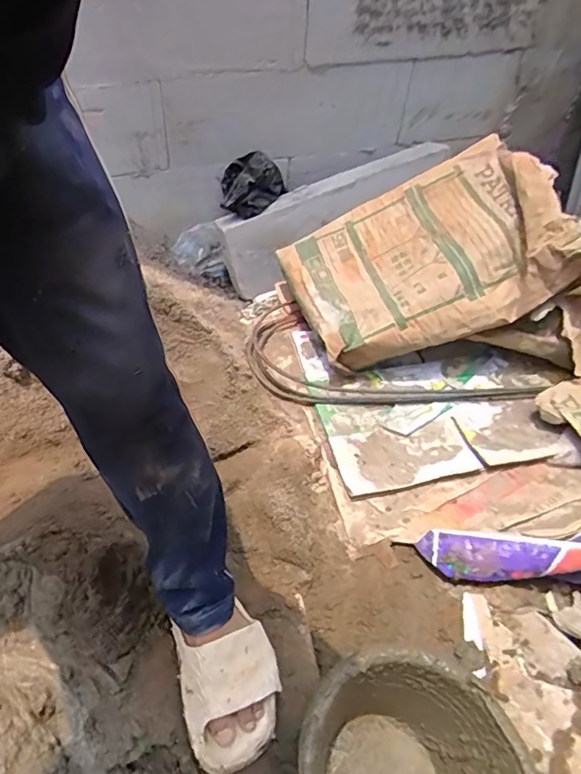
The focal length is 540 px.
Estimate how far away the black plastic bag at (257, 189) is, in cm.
127.4
